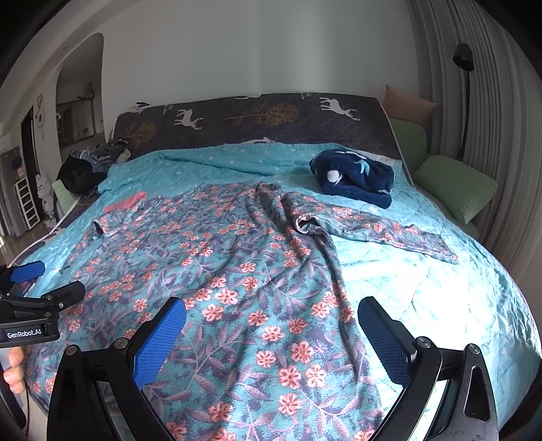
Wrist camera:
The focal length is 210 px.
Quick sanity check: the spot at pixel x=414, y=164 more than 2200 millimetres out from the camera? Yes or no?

no

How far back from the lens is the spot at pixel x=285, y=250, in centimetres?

28.8 centimetres

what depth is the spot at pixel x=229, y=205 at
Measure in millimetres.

438 millimetres

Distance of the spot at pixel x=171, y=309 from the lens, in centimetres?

9.0 centimetres

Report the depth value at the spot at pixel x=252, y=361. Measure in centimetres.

15.3 centimetres

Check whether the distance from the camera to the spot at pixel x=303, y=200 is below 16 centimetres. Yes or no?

no

